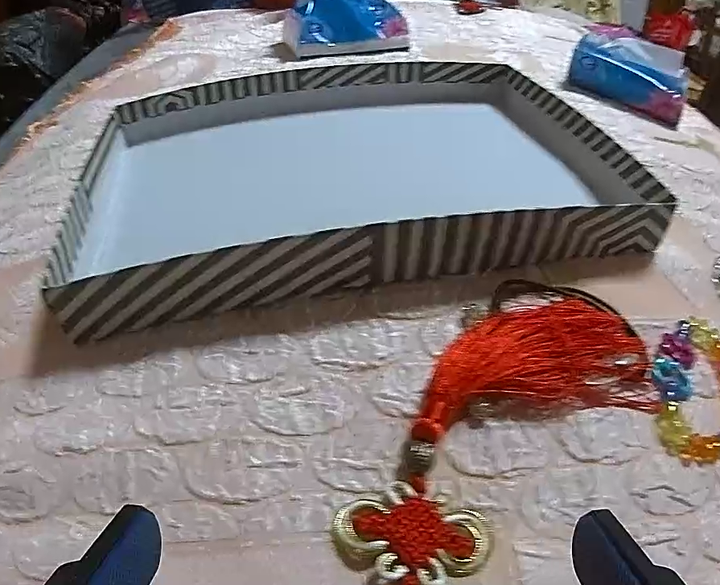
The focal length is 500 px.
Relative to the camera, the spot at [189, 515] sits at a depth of 6.0 inches.
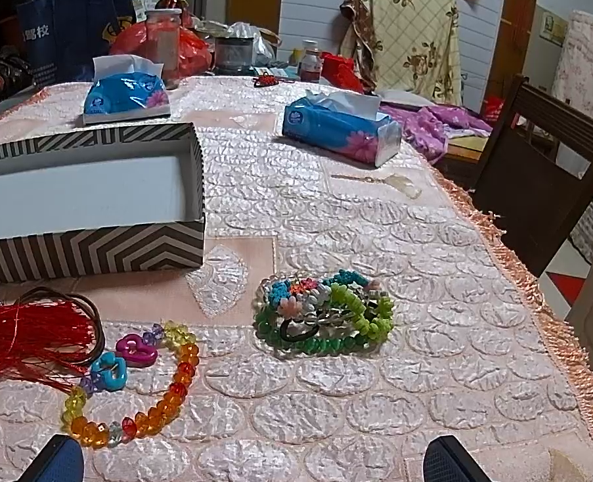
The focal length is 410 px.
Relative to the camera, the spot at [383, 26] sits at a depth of 102.2 inches.
